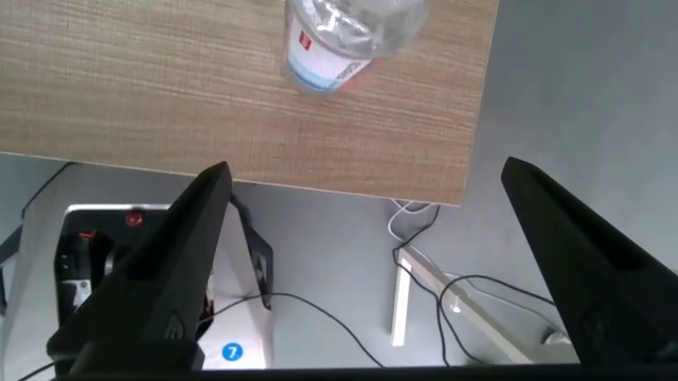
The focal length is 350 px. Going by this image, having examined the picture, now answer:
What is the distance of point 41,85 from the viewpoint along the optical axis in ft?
0.81

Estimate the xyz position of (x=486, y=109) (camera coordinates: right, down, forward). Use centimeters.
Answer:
(50.2, -27.0, 117.1)

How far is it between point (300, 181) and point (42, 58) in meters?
0.20

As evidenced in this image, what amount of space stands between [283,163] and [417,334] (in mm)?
1137

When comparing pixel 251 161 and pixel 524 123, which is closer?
pixel 251 161

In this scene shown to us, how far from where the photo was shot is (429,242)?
1.19 metres

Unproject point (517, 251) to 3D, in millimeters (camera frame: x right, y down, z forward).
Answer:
(653, 227, 1260)

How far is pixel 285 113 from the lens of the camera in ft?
0.92

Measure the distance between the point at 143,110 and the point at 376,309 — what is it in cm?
107.9

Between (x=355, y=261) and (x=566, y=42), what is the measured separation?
3.428ft

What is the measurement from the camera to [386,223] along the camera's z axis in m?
1.16

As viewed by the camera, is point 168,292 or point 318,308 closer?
point 168,292

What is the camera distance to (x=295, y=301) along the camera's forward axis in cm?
112.5

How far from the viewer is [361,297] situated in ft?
3.85

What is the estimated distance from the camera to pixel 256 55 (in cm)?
27.1

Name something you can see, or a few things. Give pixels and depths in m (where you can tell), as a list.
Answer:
- clear bottle (344, 38)
- counter (159, 95): 0.261 m

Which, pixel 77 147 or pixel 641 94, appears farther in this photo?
pixel 641 94

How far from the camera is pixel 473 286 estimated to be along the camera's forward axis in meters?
1.26
